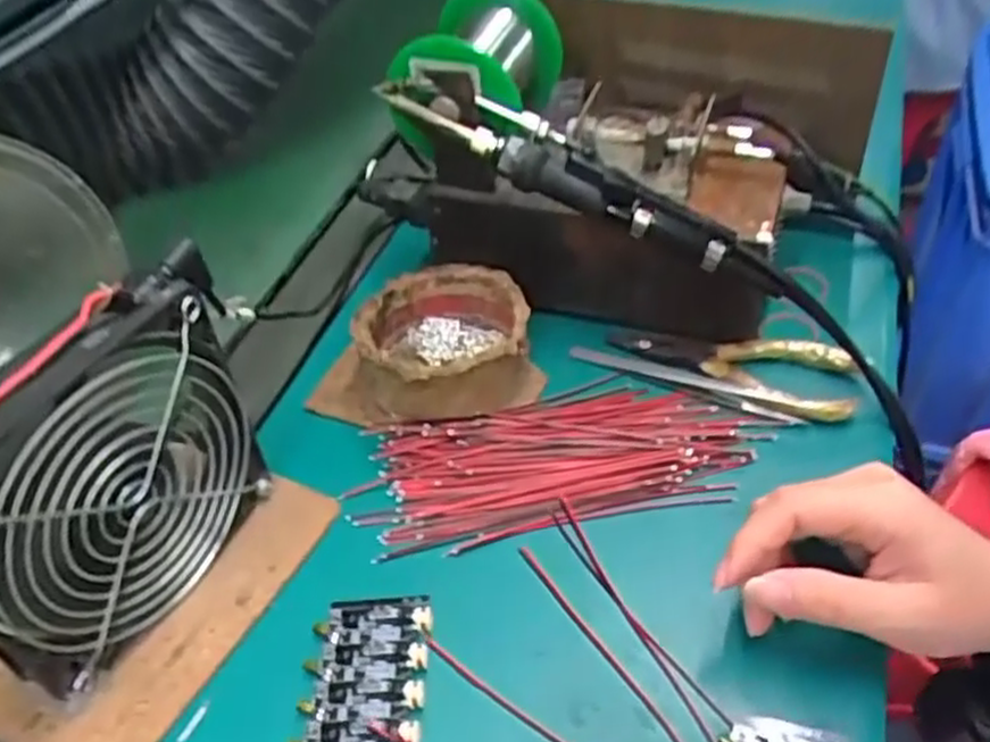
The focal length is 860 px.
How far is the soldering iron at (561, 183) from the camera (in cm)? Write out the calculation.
Edge pixels: (408, 79), (775, 294)
Real size across the line of sight ≈ 20.0 cm
Size in pixels = sqrt((775 - 408)^2 + (294 - 79)^2) = 425 px
Depth = focal length * real size / size in pixels = 860 * 20.0 / 425 = 40.5 cm
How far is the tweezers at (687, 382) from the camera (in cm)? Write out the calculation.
Edge pixels: (571, 348), (803, 420)
Real size across the line of sight ≈ 12.4 cm
Size in pixels = sqrt((803 - 571)^2 + (420 - 348)^2) = 243 px
Depth = focal length * real size / size in pixels = 860 * 12.4 / 243 = 43.9 cm
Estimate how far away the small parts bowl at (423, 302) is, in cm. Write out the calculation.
Edge pixels: (354, 345), (524, 297)
Real size across the line of sight ≈ 8.9 cm
Size in pixels = sqrt((524 - 354)^2 + (345 - 297)^2) = 177 px
Depth = focal length * real size / size in pixels = 860 * 8.9 / 177 = 43.2 cm
